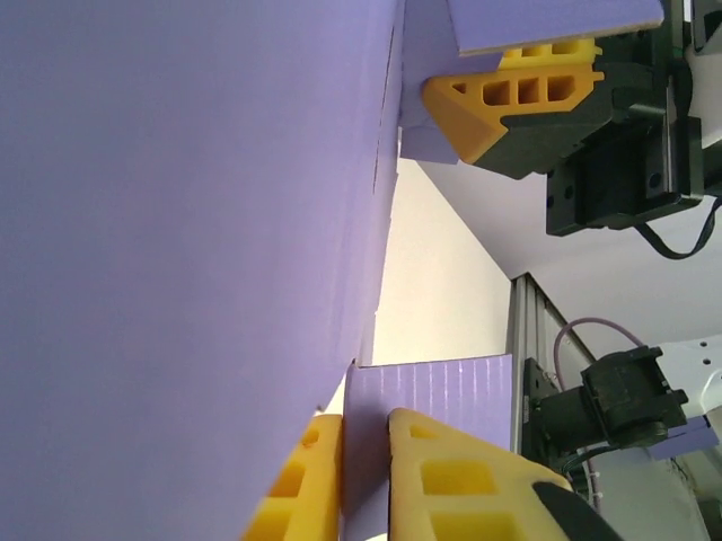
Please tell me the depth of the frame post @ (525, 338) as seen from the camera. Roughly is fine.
25 inches
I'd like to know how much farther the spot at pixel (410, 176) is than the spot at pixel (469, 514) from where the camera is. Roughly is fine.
23 inches
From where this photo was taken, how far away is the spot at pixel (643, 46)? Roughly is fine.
7 inches
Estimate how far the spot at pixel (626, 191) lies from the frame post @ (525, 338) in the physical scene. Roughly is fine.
19 inches
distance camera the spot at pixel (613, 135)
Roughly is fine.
7 inches
